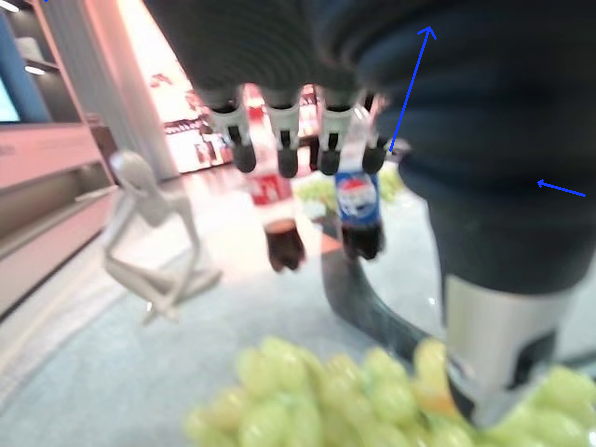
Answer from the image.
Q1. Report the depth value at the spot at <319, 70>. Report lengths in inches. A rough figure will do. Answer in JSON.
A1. {"value_in": 3}

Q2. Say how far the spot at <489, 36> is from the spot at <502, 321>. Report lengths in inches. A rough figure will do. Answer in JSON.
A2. {"value_in": 2}

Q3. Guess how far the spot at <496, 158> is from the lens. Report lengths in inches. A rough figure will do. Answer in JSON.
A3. {"value_in": 2}

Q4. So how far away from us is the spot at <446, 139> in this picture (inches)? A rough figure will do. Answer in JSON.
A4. {"value_in": 2}

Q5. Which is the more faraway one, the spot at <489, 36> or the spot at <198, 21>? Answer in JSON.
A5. {"value": "spot at <198, 21>"}

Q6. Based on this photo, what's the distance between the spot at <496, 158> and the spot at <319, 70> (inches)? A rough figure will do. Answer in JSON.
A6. {"value_in": 2}

